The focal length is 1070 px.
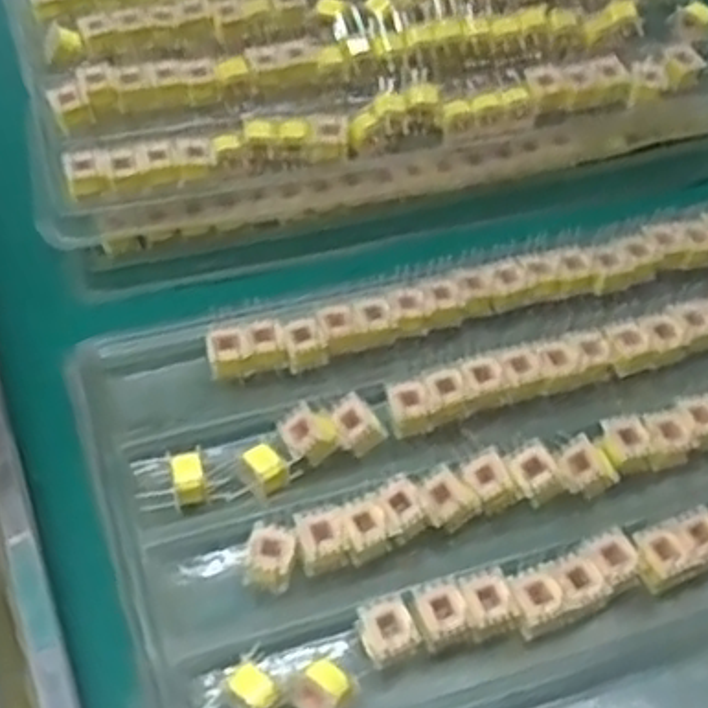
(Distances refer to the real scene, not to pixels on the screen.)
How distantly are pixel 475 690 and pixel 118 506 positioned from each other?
0.401 feet

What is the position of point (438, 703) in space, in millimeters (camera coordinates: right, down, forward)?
(24, 100, 311)

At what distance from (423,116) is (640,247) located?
98mm

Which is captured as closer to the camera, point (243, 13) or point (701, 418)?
point (701, 418)

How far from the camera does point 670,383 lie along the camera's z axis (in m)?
0.389

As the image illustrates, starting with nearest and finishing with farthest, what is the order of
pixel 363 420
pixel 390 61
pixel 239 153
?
1. pixel 363 420
2. pixel 239 153
3. pixel 390 61

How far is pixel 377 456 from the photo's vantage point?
1.202 feet

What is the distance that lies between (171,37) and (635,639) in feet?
0.970

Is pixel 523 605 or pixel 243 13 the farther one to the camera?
pixel 243 13

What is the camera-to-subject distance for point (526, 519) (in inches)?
13.69

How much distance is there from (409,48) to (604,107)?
8.7 centimetres

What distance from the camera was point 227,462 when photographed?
1.171 feet

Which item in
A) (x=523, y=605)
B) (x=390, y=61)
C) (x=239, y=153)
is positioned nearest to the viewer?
(x=523, y=605)

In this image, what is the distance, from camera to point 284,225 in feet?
1.402

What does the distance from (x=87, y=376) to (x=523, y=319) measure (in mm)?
162

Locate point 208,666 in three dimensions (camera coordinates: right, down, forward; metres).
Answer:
(-0.042, 0.091, 0.313)

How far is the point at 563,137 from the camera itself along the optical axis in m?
0.456

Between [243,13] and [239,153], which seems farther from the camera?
[243,13]

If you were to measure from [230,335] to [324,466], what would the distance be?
0.055 meters

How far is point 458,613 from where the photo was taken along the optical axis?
31.0cm

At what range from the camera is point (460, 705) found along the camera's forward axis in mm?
310

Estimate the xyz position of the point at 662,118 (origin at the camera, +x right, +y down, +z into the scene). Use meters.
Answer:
(0.132, -0.100, 0.455)

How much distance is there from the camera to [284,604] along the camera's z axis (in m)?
0.326
